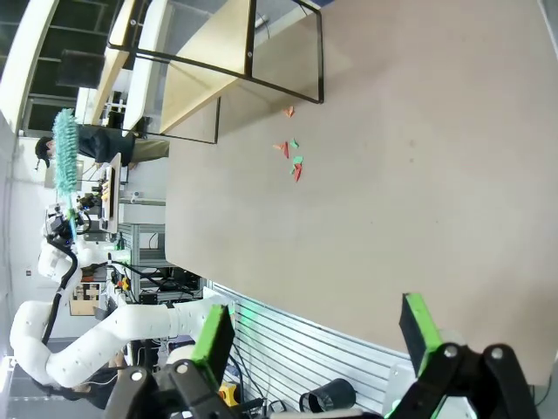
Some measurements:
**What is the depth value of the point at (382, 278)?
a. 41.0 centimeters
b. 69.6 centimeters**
a

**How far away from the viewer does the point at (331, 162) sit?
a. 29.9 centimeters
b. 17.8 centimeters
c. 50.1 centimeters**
c

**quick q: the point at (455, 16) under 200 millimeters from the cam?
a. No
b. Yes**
a

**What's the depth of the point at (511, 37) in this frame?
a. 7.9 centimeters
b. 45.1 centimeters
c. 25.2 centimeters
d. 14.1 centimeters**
c

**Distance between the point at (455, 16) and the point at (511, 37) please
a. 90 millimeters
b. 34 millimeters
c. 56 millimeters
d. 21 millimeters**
a

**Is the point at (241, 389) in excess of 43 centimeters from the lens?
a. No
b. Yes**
b

